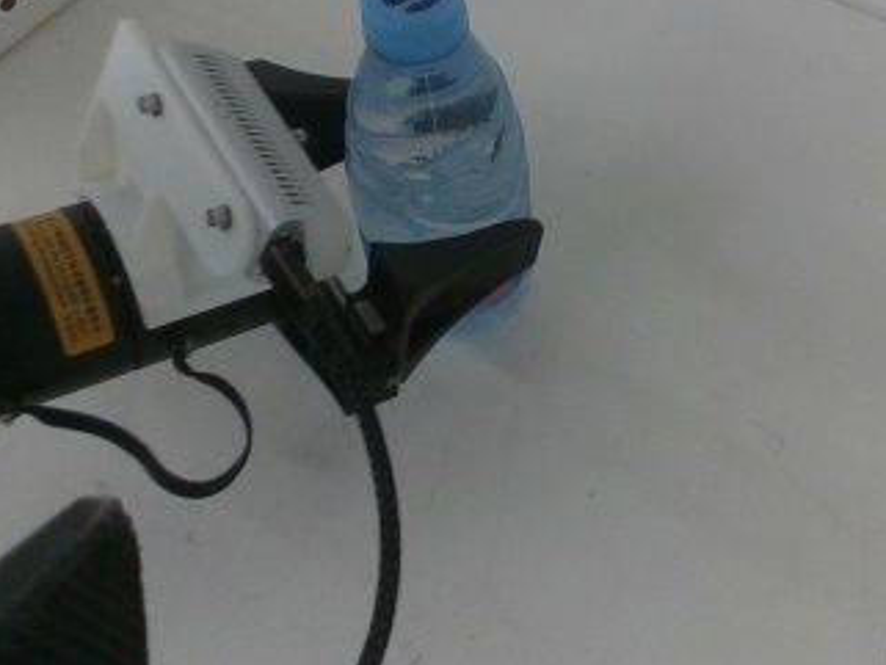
the bottle at [440, 139] ahead of fingertips along the tool axis: 28.7 centimeters.
the bottle at [440, 139] lateral offset from jaws: Left 1.0 centimeters.
